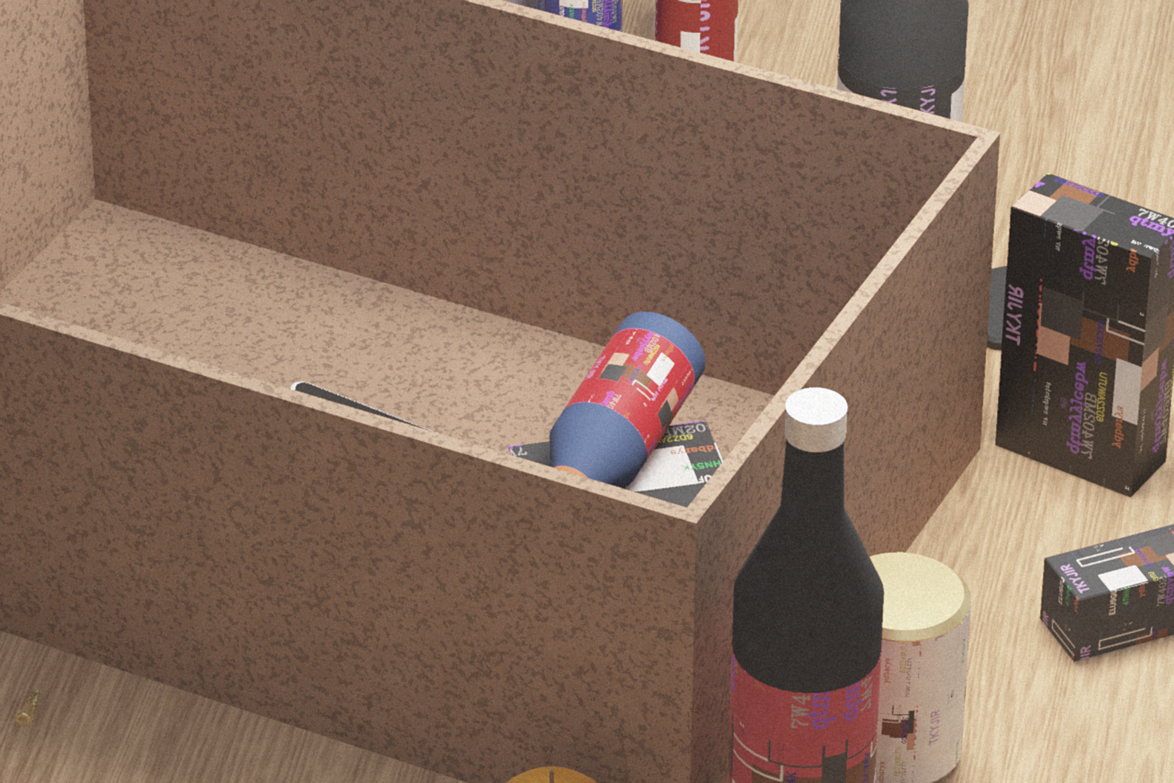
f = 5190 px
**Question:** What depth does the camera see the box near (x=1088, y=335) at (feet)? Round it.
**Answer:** Depth: 10 feet.

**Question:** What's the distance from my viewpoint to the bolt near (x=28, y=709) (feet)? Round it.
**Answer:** About 9 feet from the camera.

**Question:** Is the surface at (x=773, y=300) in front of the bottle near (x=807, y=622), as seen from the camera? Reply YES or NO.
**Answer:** NO.

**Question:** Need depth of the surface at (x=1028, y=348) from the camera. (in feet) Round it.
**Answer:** The camera is 10 feet from the surface at (x=1028, y=348).

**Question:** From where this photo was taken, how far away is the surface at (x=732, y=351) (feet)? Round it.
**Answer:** Maybe 10 feet.

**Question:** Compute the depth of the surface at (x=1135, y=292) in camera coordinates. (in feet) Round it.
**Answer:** Close to 10 feet.

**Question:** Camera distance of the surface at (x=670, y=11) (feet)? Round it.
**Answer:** Looks like 11 feet.

